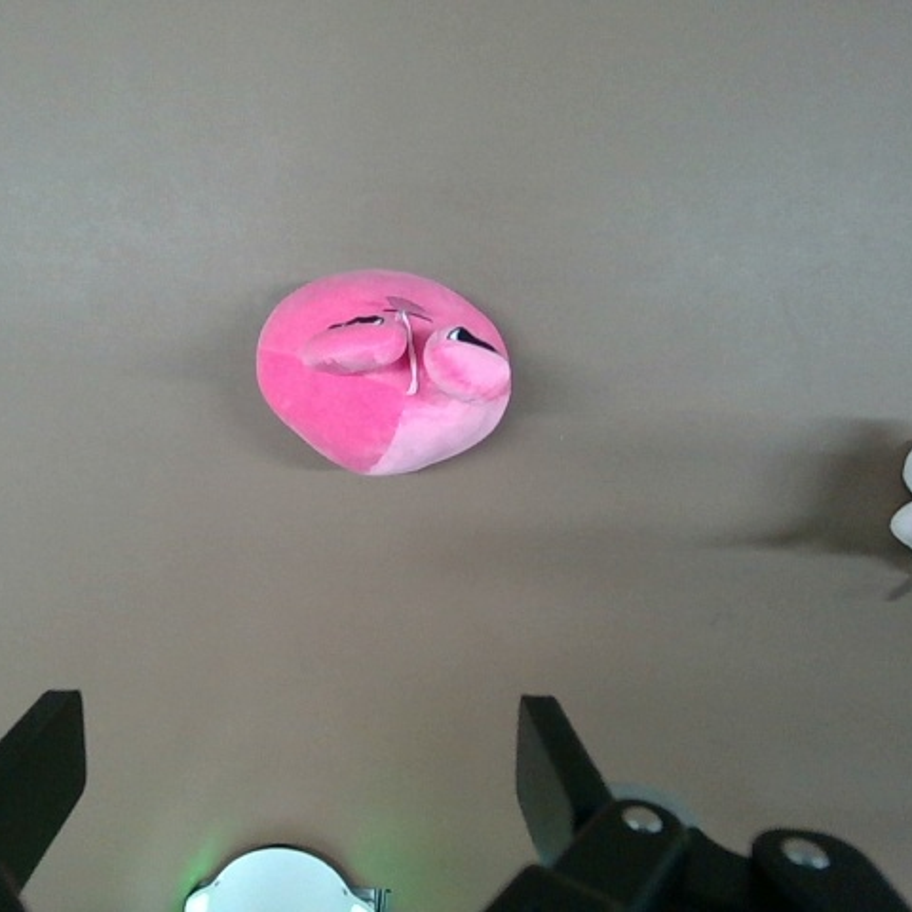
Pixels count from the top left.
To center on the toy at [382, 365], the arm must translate right.
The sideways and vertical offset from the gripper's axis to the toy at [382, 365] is 1.2 inches to the right and 3.8 inches up.
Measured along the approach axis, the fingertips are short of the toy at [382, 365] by 11.3 inches.
